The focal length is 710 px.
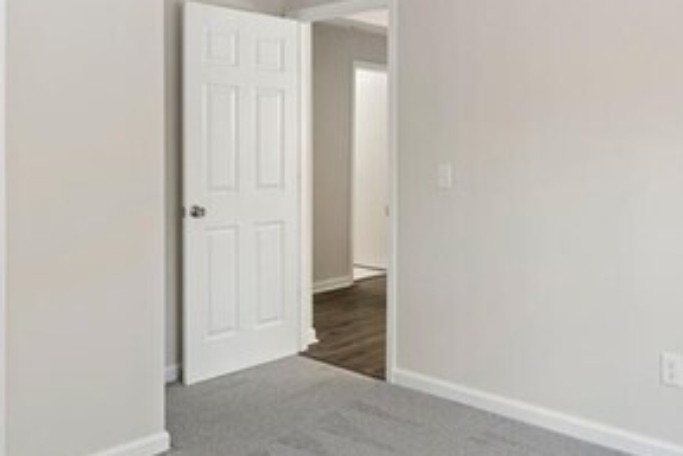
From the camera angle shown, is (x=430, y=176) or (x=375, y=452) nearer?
(x=375, y=452)

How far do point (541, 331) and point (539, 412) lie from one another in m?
0.36

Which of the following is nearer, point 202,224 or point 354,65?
point 202,224

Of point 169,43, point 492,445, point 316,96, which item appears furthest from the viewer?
point 316,96

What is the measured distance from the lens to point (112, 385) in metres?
2.93

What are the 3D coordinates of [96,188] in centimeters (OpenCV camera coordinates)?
(-93, -16, 280)

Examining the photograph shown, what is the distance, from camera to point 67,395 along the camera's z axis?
2.80 m

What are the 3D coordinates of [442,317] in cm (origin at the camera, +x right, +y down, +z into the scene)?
(52, 43, 360)

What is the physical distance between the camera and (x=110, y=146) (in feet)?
9.26

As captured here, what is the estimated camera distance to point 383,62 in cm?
656

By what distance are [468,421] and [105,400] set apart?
1564 mm

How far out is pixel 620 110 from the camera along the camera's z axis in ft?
9.32

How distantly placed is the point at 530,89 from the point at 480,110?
282mm

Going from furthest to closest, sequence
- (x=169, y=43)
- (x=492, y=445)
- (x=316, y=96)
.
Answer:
(x=316, y=96) > (x=169, y=43) > (x=492, y=445)

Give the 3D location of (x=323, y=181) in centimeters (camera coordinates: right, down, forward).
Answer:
(-14, -41, 604)

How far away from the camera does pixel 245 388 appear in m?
3.83

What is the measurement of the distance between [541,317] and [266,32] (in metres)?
2.21

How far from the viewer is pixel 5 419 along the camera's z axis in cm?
264

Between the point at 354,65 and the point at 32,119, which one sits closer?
the point at 32,119

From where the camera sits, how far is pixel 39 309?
2.69 metres

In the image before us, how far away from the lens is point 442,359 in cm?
362

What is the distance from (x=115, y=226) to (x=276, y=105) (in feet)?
5.10

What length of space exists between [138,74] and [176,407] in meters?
1.64
